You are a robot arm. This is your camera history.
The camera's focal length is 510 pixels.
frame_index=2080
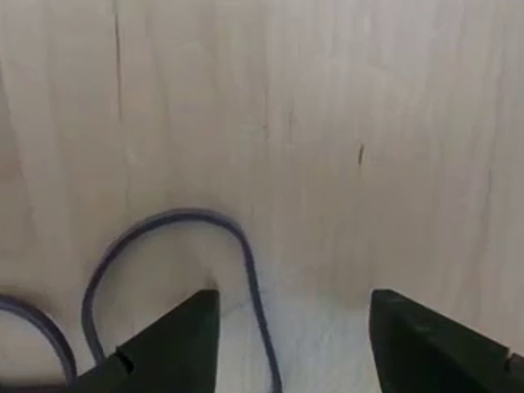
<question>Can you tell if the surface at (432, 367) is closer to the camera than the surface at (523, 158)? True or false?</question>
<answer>True.</answer>
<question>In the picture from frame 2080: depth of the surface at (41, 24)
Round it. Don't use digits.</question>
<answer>Four inches.</answer>
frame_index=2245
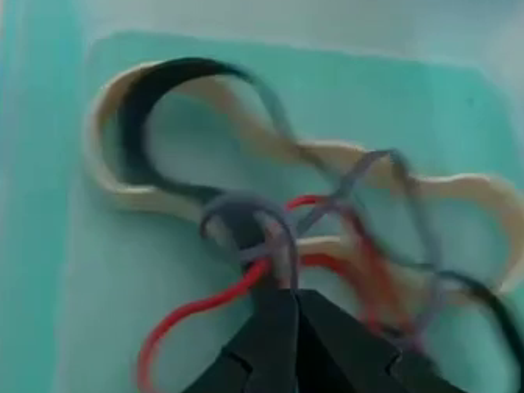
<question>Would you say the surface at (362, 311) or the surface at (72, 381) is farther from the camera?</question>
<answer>The surface at (362, 311).</answer>
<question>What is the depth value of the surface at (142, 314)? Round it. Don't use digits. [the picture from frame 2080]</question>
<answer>Four inches.</answer>
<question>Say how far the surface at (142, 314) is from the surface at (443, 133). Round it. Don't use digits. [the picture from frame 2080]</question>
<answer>Three inches.</answer>
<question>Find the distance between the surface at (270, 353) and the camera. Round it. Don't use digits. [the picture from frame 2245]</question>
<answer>Three inches.</answer>
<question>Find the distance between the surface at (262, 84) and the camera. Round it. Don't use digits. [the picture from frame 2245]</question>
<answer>Seven inches.</answer>
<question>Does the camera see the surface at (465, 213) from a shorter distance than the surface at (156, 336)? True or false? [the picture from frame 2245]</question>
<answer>False.</answer>
